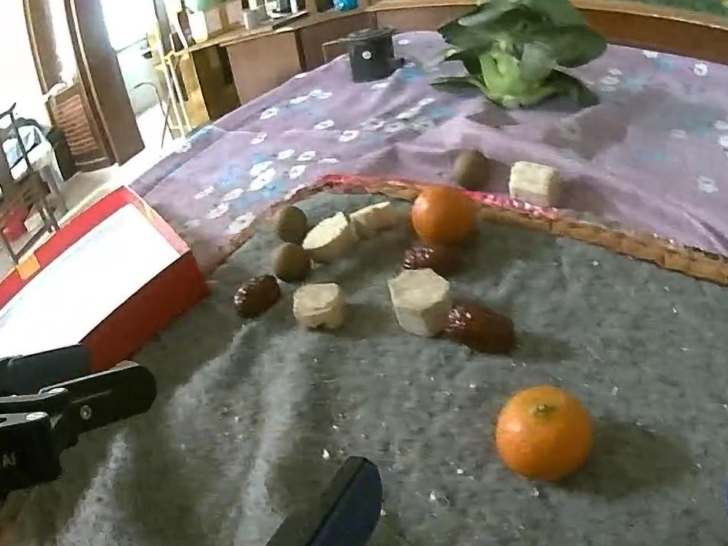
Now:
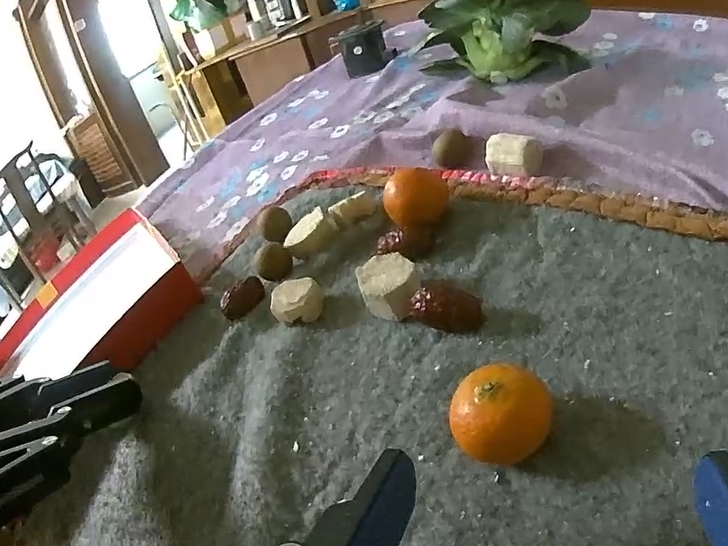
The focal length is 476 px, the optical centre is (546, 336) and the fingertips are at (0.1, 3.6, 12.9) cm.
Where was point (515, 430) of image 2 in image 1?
[565, 448]
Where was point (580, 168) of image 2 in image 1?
[597, 203]
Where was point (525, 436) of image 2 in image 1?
[572, 455]
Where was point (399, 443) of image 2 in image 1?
[434, 455]
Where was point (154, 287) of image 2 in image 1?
[161, 274]
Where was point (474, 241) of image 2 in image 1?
[500, 265]
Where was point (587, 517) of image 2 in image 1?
[621, 529]
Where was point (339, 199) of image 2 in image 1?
[360, 206]
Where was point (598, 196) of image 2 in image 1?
[618, 233]
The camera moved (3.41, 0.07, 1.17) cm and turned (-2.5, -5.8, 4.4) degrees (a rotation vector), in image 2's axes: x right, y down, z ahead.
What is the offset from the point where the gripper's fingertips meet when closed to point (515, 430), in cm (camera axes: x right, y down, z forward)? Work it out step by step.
Match in image 1: (565, 448)
Lens distortion: small
With the camera's turn undone = (565, 448) rotated by (2.5, 5.8, -4.4) degrees = (621, 424)
Shift in x = 621 - 515 = 106 px
Pixels from centre = 621 - 546 = 75 px
Depth = (focal length * move right - pixels from centre * move ahead) / shift = (476 * 3.41 - 75 * 1.17) / 106 = (1623.16 - 87.75) / 106 = 1535.41 / 106 = 14.5 cm
Right of the camera = (x - centre x) * depth / focal length = (515 - 546) * 14.5 / 476 = -0.9 cm
Down from the camera = (y - centre y) * depth / focal length = (430 - 336) * 14.5 / 476 = 2.9 cm
Offset = (right, down, depth) - fingertips = (-0.9, 2.9, 14.5) - (0.1, 3.6, 12.9) = (-1.0, -0.7, 1.6) cm
Between the fingers? no
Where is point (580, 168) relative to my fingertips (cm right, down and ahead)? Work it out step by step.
Match in image 1: (597, 203)
Lens distortion: small
With the camera's turn undone = (597, 203) rotated by (2.5, 5.8, -4.4) degrees = (636, 173)
Shift in x = 636 - 580 = 56 px
Pixels from centre = 636 - 546 = 90 px
Depth = (focal length * move right - pixels from centre * move ahead) / shift = (476 * 3.41 - 90 * 1.17) / 56 = (1623.16 - 105.3) / 56 = 1517.86 / 56 = 27.1 cm
Right of the camera ≈ 2.0 cm
Down from the camera ≈ -10.0 cm
Offset = (right, down, depth) - fingertips = (2.0, -10.0, 27.1) - (0.1, 3.6, 12.9) = (1.9, -13.6, 14.2) cm
Between the fingers? no
